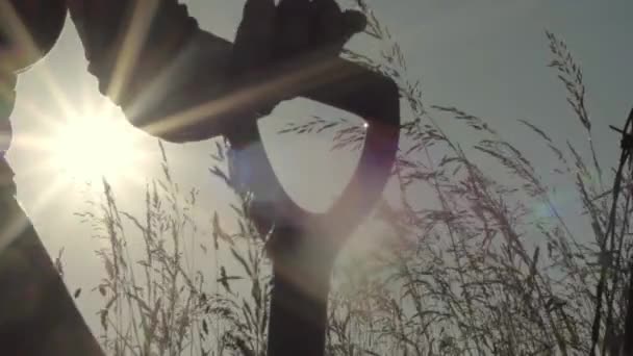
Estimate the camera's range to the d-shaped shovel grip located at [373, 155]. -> About 77.2 centimeters.
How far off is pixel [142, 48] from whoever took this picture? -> The depth is 68.6 centimeters.
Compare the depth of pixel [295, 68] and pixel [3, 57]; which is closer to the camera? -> Pixel [3, 57] is closest.
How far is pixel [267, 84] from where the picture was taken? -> 73.5 centimeters.
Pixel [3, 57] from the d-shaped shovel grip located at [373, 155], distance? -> Roughly 29.8 centimeters.
